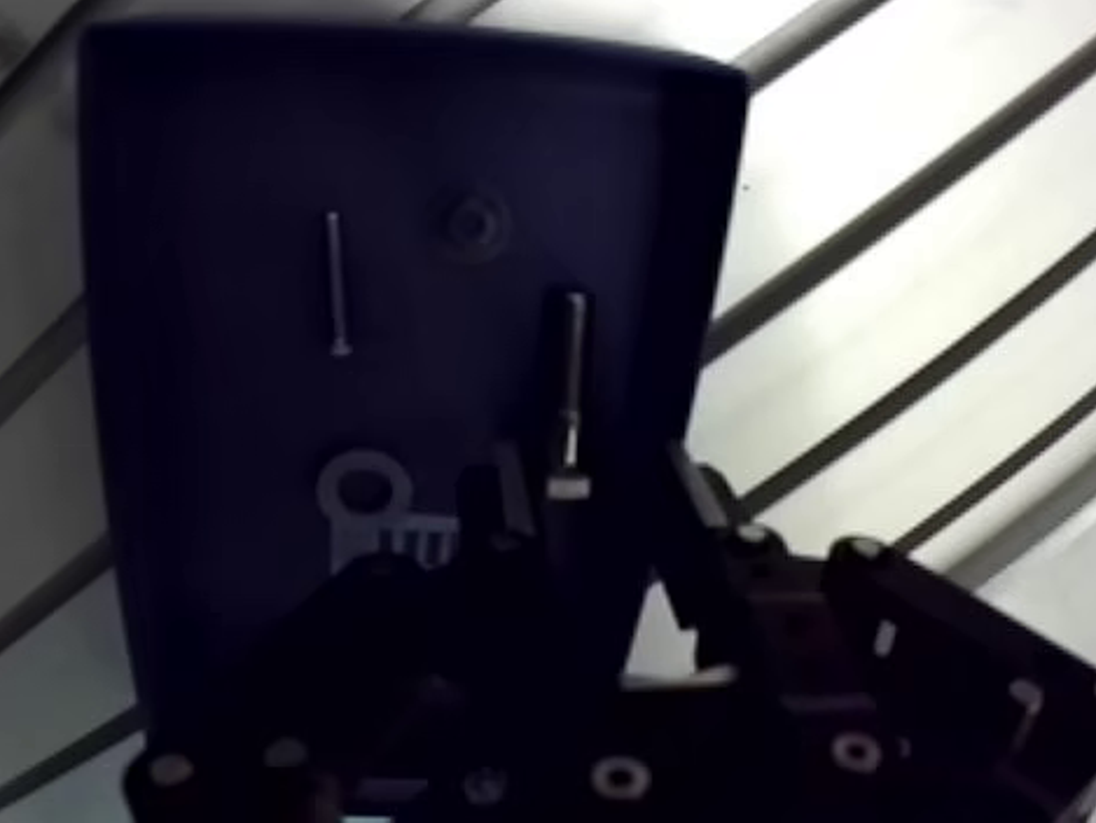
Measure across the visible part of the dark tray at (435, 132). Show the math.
Real span: about 12.5 cm
Opposite edges: (94, 375), (695, 375)
Span in the image = 695 - 94 = 601 px
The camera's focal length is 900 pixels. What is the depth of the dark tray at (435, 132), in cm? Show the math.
Depth = focal length * real span / span in the image = 900 * 12.5 / 601 = 18.7 cm
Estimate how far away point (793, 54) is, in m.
0.184
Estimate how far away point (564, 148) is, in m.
0.180
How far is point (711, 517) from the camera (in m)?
0.144
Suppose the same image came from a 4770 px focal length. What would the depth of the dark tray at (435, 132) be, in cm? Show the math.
Depth = focal length * real span / span in the image = 4770 * 12.5 / 601 = 99.2 cm
